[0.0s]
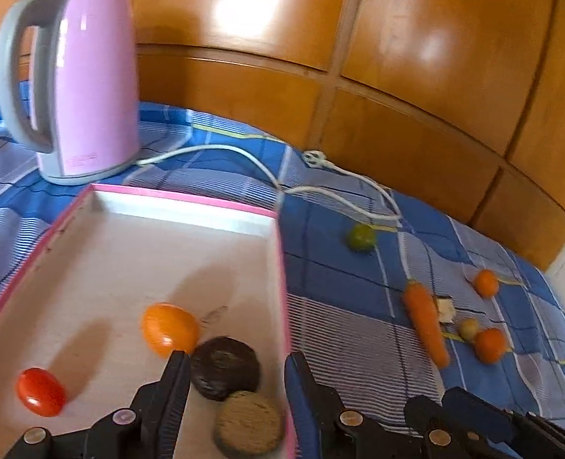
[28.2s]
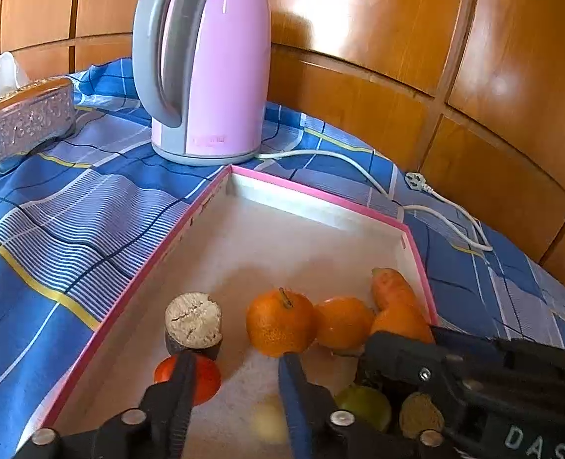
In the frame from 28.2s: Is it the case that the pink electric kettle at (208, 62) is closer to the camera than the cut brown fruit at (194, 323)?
No

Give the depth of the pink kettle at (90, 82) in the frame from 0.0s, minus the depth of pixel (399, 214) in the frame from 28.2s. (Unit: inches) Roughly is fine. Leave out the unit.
-4

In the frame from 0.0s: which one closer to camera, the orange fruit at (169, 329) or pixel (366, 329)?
orange fruit at (169, 329)

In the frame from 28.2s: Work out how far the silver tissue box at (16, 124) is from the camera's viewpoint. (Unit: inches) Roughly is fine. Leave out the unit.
10

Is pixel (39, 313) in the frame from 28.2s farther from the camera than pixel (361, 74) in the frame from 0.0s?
No

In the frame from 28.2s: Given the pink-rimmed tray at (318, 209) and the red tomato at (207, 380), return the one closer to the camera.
red tomato

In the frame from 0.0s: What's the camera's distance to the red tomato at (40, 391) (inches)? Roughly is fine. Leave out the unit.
4

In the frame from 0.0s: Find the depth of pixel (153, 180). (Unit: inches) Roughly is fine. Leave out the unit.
13

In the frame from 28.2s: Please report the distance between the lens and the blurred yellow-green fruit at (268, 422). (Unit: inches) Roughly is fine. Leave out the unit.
5

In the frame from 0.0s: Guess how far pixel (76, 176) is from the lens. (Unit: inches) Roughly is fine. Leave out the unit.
12

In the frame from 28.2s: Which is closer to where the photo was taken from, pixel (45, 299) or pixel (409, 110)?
pixel (45, 299)

